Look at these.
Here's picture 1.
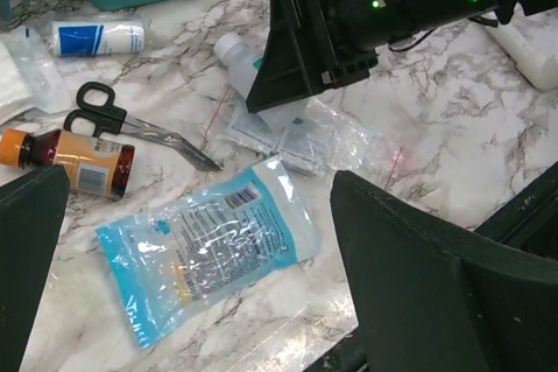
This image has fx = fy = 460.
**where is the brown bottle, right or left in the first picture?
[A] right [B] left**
B

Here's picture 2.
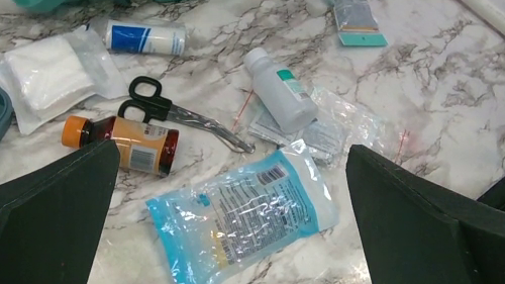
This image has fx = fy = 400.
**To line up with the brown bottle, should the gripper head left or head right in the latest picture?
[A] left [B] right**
A

